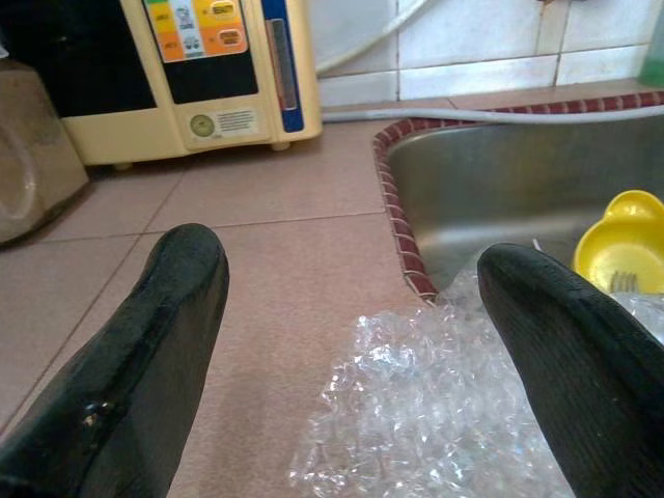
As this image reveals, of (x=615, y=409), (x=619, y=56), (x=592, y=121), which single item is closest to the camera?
(x=615, y=409)

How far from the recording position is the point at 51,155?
0.328 meters

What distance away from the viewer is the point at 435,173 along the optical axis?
1.533 feet

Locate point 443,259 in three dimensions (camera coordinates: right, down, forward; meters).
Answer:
(0.125, 0.013, 0.487)

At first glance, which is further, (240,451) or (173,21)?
(173,21)

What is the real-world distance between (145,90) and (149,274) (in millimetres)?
325

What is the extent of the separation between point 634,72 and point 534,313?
0.585 metres

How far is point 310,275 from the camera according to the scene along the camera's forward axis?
0.253 m

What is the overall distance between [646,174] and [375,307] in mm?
434

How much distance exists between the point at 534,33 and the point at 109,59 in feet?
1.486

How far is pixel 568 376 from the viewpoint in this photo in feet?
0.230

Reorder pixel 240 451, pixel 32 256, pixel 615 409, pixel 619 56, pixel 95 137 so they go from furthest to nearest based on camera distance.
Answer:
pixel 619 56, pixel 95 137, pixel 32 256, pixel 240 451, pixel 615 409

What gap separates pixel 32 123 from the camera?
1.023 feet

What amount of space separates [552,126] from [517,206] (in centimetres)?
10.0

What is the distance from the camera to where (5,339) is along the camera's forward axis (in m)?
0.225

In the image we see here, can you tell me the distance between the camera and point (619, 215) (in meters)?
0.405

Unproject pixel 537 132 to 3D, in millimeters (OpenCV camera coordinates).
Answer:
(219, -127, 451)

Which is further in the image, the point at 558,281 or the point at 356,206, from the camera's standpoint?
the point at 356,206

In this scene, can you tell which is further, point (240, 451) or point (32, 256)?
point (32, 256)

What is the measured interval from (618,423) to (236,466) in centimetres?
13.8

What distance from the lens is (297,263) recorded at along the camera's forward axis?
0.265 meters

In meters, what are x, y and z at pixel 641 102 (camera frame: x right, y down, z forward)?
(0.333, -0.160, 0.451)

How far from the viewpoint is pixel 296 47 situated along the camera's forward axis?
0.339 meters
